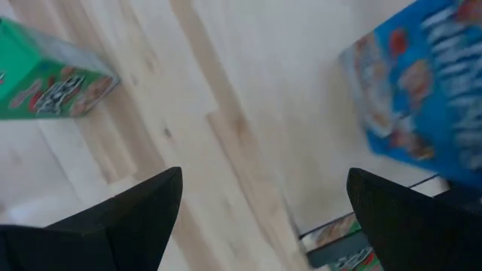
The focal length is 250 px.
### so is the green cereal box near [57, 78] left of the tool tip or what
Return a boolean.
true

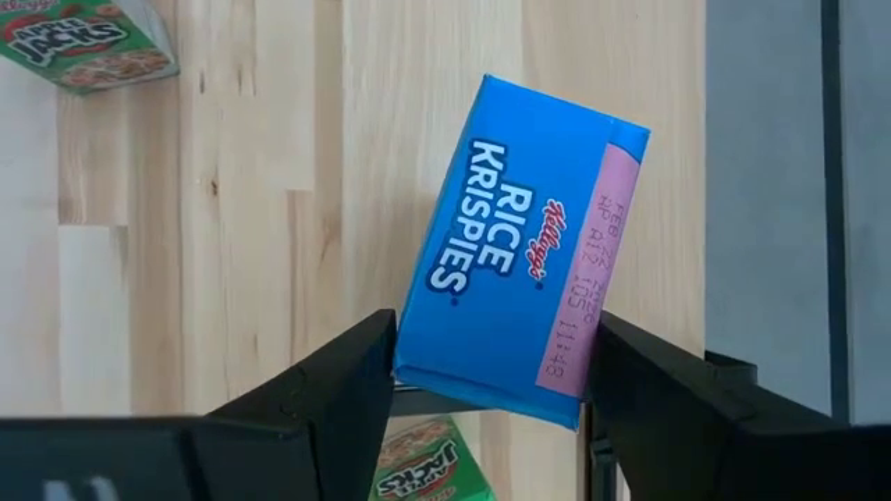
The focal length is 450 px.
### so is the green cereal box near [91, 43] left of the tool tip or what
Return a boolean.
true

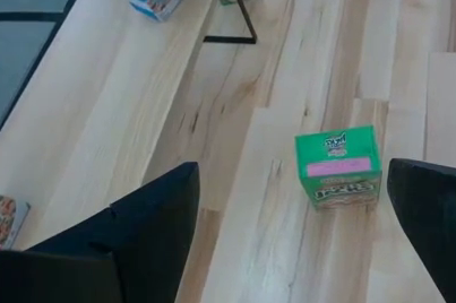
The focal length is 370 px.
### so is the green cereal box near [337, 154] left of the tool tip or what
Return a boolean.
false

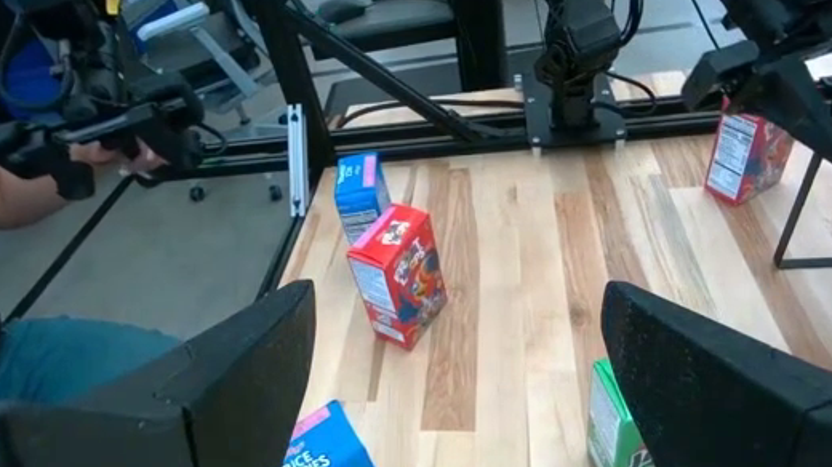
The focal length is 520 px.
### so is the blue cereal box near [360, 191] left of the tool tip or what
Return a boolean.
true

